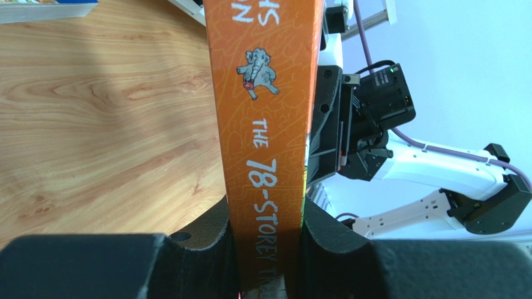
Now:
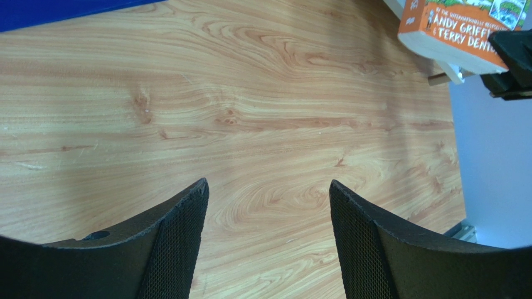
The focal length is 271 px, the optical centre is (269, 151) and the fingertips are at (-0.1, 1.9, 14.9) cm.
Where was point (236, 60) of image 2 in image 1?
[25, 130]
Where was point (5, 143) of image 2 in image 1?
out of view
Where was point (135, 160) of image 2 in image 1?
out of view
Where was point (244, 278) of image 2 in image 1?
out of view
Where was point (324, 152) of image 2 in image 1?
[177, 187]
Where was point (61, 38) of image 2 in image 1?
out of view
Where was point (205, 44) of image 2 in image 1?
out of view
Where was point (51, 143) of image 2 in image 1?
out of view
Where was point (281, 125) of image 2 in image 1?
[117, 182]
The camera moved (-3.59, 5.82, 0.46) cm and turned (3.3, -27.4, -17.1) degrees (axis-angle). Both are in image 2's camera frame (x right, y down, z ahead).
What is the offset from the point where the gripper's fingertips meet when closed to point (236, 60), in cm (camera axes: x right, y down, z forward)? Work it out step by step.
Match in image 1: (25, 130)
Lens distortion: small
Without the rotation = (25, 130) rotated by (-3.3, 27.4, 17.1) degrees = (208, 111)
Disparity in y = 111 - 60 = 51 px
Pixels from centre = 111 - 151 = -40 px
Depth = (focal length * move down - pixels from centre * move ahead) / disparity = (271 * 5.82 - (-40) * 0.46) / 51 = (1577.22 - (-18.4)) / 51 = 1595.62 / 51 = 31.3 cm
Right of the camera ≈ -3.9 cm
Down from the camera ≈ -10.7 cm
Offset = (right, down, depth) - fingertips = (-3.9, -10.7, 31.3) - (-0.1, 1.9, 14.9) = (-3.8, -12.6, 16.4) cm
Would the fingertips close on that exact spot? no
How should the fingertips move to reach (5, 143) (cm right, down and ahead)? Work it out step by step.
Match in image 1: out of view, so can't triangulate
Depth ≈ 18.7 cm
Right of the camera ≈ -18.5 cm
Down from the camera ≈ -0.6 cm
Offset = (right, down, depth) - fingertips = (-18.5, -0.6, 18.7) - (-0.1, 1.9, 14.9) = (-18.4, -2.5, 3.8) cm
Would the fingertips close on that exact spot? no
